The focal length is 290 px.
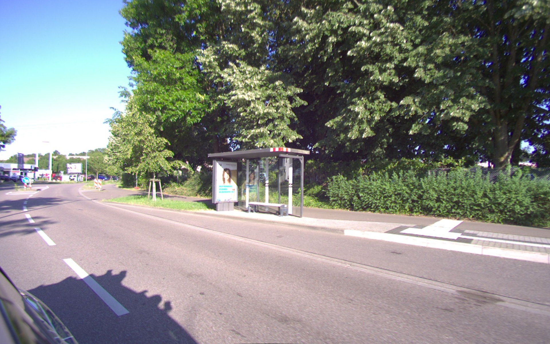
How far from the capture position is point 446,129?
12410 mm

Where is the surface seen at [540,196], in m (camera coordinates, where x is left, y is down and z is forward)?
(-8.17, 0.76, 8.67)

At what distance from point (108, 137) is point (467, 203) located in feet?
120

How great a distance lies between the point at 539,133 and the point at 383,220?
330 inches

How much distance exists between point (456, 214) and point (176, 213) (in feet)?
36.5

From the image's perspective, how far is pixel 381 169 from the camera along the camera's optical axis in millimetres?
14795

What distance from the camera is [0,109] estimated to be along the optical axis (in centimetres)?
4776

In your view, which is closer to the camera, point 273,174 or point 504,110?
point 504,110

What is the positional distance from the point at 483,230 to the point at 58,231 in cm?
1174

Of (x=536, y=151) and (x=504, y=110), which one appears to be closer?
(x=504, y=110)

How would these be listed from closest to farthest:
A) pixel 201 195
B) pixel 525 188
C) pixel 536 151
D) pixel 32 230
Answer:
pixel 32 230, pixel 525 188, pixel 536 151, pixel 201 195

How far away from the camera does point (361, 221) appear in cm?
964

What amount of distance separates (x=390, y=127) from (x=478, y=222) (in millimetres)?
5602

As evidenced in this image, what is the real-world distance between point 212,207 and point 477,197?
428 inches

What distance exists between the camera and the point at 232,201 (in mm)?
13007

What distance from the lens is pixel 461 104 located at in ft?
30.1

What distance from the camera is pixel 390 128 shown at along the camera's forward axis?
1347 centimetres

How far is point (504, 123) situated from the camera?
37.7 feet

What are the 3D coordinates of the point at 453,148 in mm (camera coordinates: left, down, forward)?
(-9719, -1176, 15208)

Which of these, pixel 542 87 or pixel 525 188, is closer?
pixel 525 188

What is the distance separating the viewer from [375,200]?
11773mm

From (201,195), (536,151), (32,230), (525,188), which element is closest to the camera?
(32,230)

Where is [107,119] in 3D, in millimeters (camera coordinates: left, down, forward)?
(8443, -2572, 14793)
